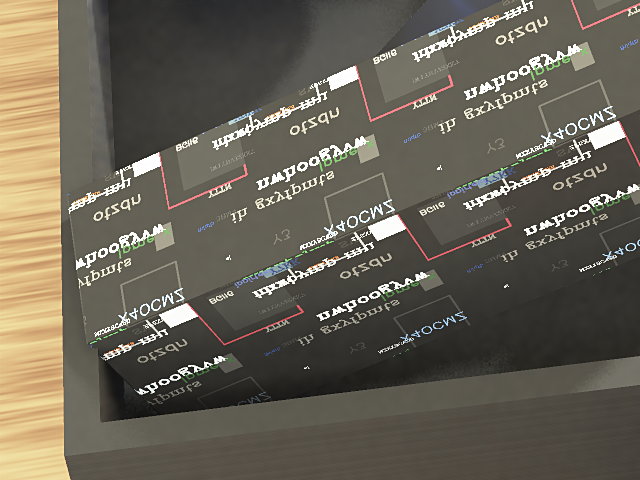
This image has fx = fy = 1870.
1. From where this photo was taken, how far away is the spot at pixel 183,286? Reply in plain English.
Approximately 0.588 meters.
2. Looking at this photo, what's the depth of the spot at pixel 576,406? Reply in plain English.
Estimated at 0.575 meters.
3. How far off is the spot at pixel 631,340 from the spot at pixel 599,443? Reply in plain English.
Best guess: 0.095 meters.
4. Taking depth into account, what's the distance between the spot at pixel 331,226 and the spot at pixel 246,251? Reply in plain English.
About 0.029 meters, straight-line.
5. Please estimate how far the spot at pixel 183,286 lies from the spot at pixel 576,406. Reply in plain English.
It's about 0.128 meters.
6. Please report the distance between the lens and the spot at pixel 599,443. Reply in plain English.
Estimated at 0.590 meters.
